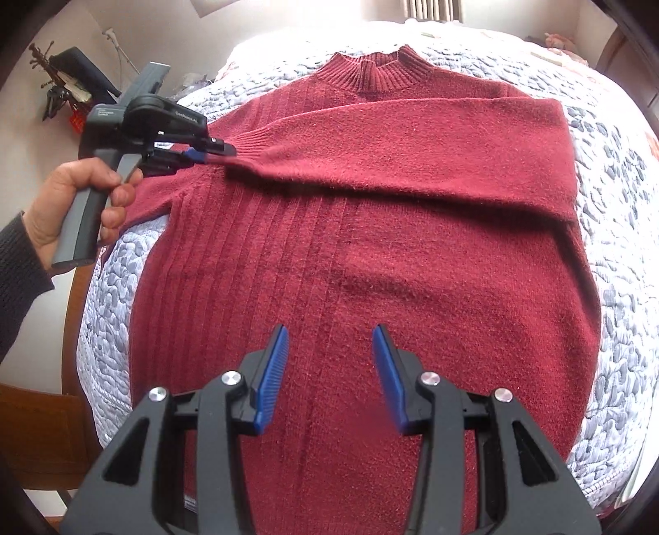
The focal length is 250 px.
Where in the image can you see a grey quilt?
(618,214)

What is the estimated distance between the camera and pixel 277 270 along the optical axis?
8.31 inches

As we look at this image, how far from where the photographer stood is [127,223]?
27.0 cm

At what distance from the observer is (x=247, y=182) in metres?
0.257

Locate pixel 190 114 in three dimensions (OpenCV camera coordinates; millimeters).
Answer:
(-130, -144, 173)

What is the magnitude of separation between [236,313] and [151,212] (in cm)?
20.6

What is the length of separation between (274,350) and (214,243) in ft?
0.569

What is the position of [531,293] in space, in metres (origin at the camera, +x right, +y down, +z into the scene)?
(0.147, 0.018, 0.141)

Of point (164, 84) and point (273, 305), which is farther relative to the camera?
point (164, 84)

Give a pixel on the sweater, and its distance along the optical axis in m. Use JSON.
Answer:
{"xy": [363, 264], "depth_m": 0.193}

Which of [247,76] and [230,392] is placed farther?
[247,76]

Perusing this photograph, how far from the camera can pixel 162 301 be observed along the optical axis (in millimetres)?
222

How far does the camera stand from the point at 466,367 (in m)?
0.142

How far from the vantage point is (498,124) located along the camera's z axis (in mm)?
184

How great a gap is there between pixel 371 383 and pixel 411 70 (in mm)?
344

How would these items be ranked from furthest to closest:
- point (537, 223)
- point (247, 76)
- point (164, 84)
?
point (164, 84) > point (247, 76) > point (537, 223)

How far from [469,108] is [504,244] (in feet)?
0.520

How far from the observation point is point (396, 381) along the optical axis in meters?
0.079

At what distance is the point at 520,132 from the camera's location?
172mm
